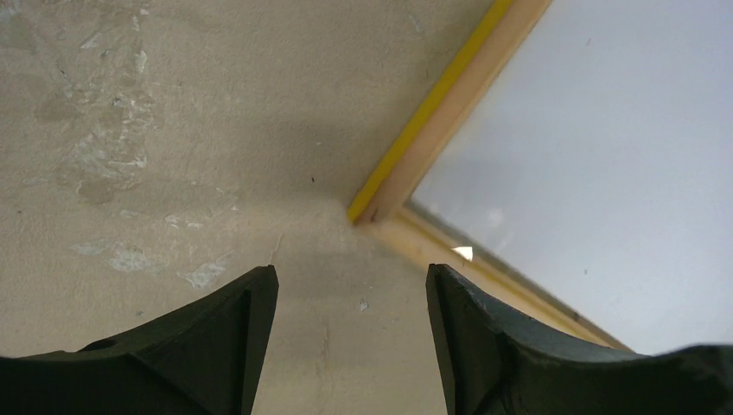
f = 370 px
Determine whether the spot at (622, 181) or the spot at (165, 174) is closer to the camera.
=> the spot at (165, 174)
What's the depth to the spot at (510, 101)? Use cm.
=> 19.0cm
ok so the spot at (330, 89) and the spot at (468, 316), which one is further away from the camera in this shot
=> the spot at (330, 89)
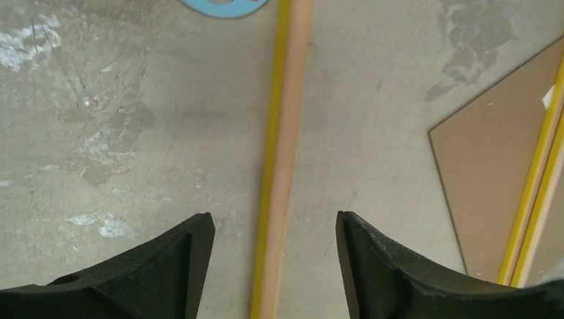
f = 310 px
Determine whether the spot at (445, 108) or the spot at (381, 286) is closer to the camera.
=> the spot at (381, 286)
What's the depth to the spot at (353, 187)? Use cm.
=> 26.2cm
ok so the spot at (388, 77) and the spot at (209, 72), which one is further away from the camera in this shot
=> the spot at (388, 77)
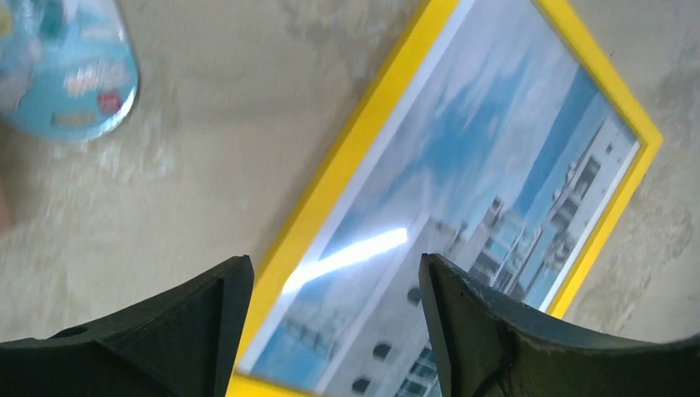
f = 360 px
Determine whether the spot at (597, 274) or the spot at (337, 43) is closer to the camera.
=> the spot at (337, 43)
What's the depth to the spot at (322, 88)? Use cm.
=> 27.0cm
ok so the spot at (611, 183) and the spot at (412, 257), which one is further away from the camera in this shot
=> the spot at (611, 183)
